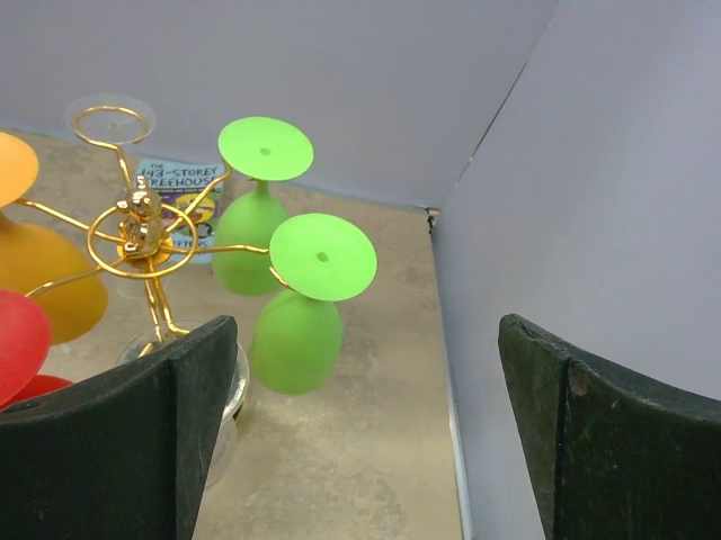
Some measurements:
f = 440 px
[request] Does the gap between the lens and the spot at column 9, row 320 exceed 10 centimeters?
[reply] Yep
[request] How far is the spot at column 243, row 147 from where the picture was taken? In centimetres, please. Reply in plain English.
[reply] It's 35.0 centimeters away.
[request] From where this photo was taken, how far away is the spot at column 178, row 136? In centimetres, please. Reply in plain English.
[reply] 71.3 centimeters, roughly.
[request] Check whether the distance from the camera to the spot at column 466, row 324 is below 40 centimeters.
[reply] Nope
